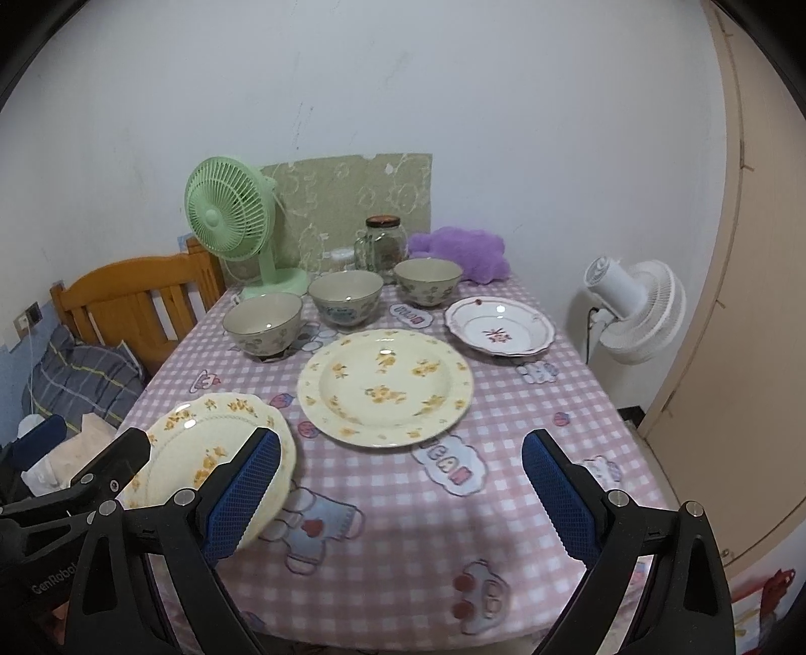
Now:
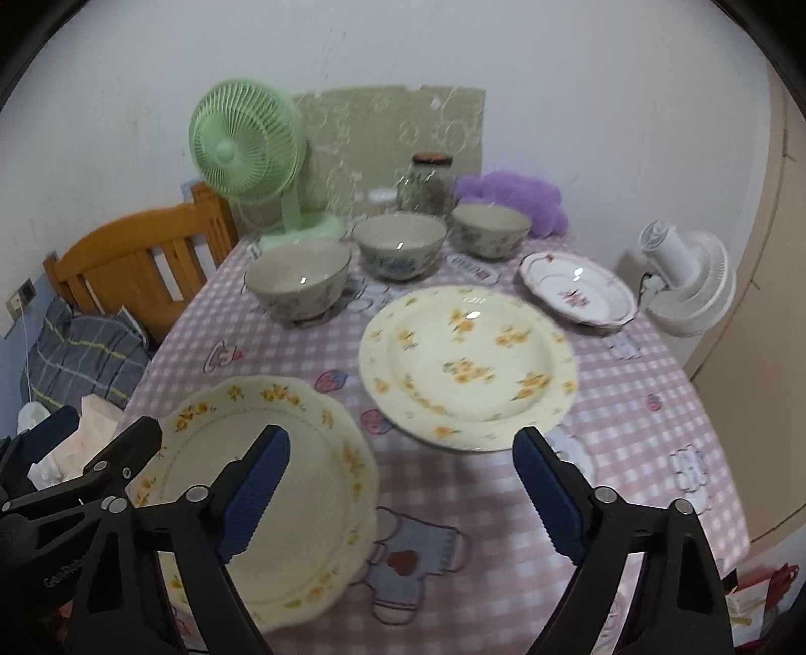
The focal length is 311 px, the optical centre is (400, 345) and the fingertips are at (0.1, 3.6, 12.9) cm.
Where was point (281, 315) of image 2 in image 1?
[251, 352]
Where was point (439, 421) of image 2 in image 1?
[347, 426]
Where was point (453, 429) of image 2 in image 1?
[355, 430]
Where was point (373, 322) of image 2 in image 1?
[314, 358]
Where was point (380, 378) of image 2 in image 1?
[310, 396]
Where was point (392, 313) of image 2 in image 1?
[329, 351]
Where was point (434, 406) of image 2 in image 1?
[350, 418]
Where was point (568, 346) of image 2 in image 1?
[471, 373]
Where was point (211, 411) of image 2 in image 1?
[192, 417]
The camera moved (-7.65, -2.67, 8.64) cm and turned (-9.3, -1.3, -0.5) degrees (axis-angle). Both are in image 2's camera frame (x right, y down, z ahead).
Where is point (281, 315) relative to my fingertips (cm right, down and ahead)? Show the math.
Same point in image 1: (251, 352)
Lens distortion: too large to triangulate
Estimated depth: about 32.3 cm
Right of the camera: about -13.0 cm
Down from the camera: about -3.3 cm
From the fingertips = (right, down, depth) - fingertips = (-13.0, -3.3, 32.3) - (0.1, 3.6, 12.9) = (-13.1, -6.9, 19.4) cm
Between the fingers? no
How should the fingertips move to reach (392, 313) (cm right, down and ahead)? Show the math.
Same point in image 1: (329, 351)
Lens distortion: small
Corrected for the turn = (329, 351) rotated by (9.3, 1.3, 0.5) degrees = (336, 300)
Parallax in x = 336 - 392 = -56 px
Pixels from centre = 336 - 400 = -64 px
Depth = (focal length * move right - pixels from centre * move ahead) / parallax = (311 * (-7.65) - (-64) * 8.64) / (-56) = (-2379.15 - (-552.96)) / (-56) = -1826.19 / (-56) = 32.6 cm
Right of the camera = (x - centre x) * depth / focal length = (392 - 400) * 32.6 / 311 = -0.8 cm
Down from the camera = (y - centre y) * depth / focal length = (313 - 345) * 32.6 / 311 = -3.4 cm
From the fingertips = (right, down, depth) - fingertips = (-0.8, -3.4, 32.6) - (0.1, 3.6, 12.9) = (-0.9, -7.0, 19.7) cm
Between the fingers? no
